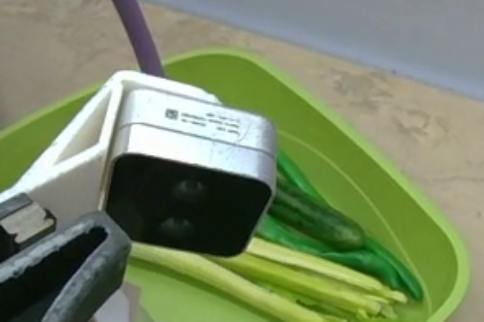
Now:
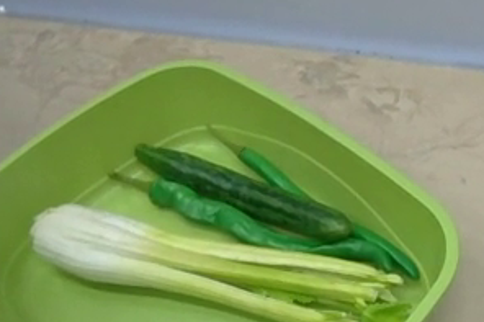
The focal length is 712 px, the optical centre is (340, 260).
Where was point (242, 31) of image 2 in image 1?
[285, 32]
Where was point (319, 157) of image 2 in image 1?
[344, 166]
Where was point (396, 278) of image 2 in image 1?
[400, 296]
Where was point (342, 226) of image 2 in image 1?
[356, 237]
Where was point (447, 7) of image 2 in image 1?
out of view
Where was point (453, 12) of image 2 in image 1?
out of view
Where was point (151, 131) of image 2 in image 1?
hidden
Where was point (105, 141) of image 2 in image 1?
hidden
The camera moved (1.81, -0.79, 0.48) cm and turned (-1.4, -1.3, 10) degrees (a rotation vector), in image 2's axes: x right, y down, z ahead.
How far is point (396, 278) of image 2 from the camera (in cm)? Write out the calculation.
In image 1: (400, 296)
Lens distortion: small
Without the rotation = (400, 296) rotated by (1.4, 1.3, -10) degrees = (420, 266)
Shift in x = 420 − 396 = 24 px
Pixels from centre = 420 − 340 = 80 px
Depth = (focal length × move right − pixels from centre × move ahead) / shift = (712 × 1.81 − 80 × 0.48) / 24 = (1288.72 − 38.4) / 24 = 1250.32 / 24 = 52.1 cm
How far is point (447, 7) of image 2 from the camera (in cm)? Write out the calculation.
In image 1: out of view, so can't triangulate
Depth ≈ 66.9 cm
